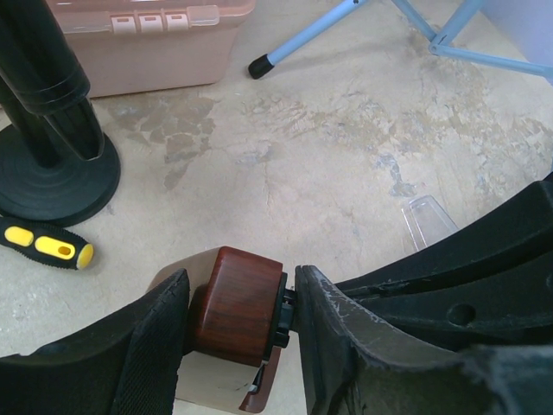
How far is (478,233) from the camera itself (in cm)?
14.5

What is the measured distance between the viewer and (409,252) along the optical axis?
0.38 m

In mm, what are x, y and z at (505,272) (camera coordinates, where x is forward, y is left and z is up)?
(129, -79, -23)

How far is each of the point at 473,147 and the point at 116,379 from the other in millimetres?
497

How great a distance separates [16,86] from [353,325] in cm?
17.0

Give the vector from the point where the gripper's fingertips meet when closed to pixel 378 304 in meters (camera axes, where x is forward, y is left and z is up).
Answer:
(0.007, -0.054, -0.014)

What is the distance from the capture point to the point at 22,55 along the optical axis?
15.0 cm

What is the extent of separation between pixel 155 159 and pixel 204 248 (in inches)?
3.92

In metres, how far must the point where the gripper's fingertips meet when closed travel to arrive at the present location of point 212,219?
0.20

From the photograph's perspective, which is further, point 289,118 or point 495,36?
point 495,36

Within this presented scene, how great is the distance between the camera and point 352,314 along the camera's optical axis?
3.72 inches

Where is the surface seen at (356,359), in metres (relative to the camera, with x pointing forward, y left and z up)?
(0.067, -0.014, -0.027)

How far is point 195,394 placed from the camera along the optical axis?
0.16 metres

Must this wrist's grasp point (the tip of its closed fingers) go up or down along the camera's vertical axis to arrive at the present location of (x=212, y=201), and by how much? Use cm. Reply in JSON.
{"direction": "up", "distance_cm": 3.3}

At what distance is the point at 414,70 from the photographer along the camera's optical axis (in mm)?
499

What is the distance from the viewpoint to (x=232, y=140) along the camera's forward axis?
1.260 feet

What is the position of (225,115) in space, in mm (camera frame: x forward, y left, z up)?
(394, 55, 98)

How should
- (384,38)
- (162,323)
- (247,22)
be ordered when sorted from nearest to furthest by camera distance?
(162,323)
(247,22)
(384,38)

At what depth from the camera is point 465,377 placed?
3.8 cm

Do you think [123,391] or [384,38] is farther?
[384,38]

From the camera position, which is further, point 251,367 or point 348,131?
point 348,131

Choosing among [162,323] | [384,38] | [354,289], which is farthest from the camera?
[384,38]

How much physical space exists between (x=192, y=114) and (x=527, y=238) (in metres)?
0.33

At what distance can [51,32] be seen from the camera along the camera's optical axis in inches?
6.02

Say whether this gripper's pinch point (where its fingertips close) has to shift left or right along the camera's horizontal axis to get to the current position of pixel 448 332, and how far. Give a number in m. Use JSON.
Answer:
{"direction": "right", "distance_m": 0.073}

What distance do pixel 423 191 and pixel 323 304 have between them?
359 millimetres

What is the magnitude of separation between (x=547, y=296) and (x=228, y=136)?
1.043 ft
